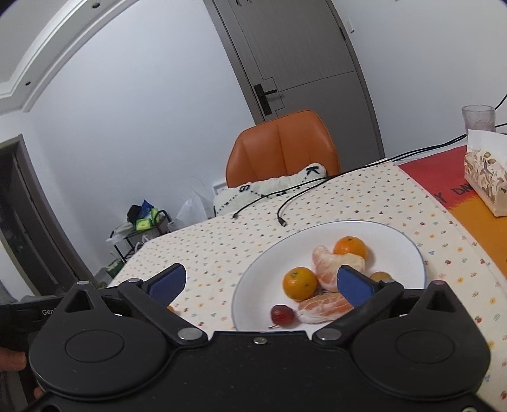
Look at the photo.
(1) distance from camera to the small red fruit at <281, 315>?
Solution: 22.0 cm from the camera.
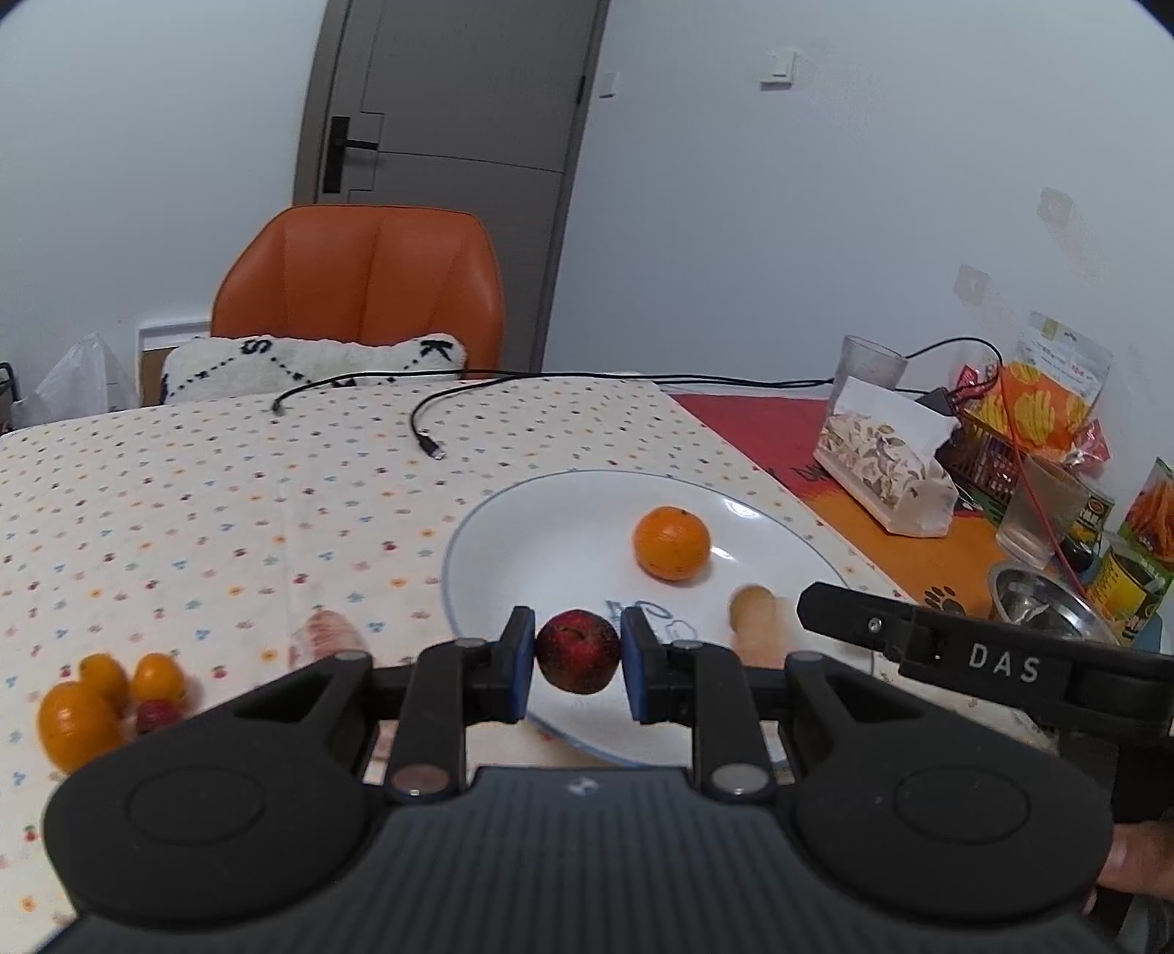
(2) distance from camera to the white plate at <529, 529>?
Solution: 29.0 cm from the camera.
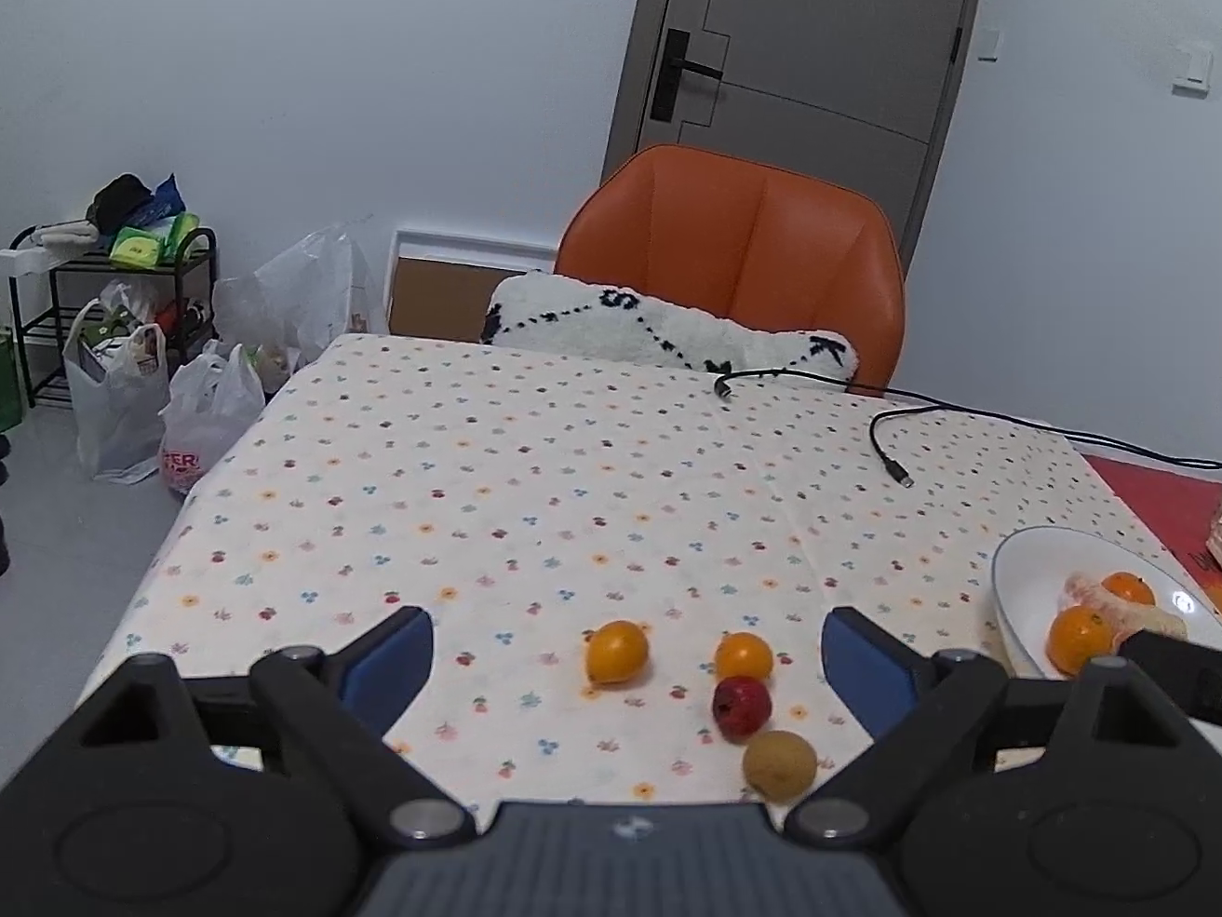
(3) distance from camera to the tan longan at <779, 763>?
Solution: 22.9 cm from the camera.
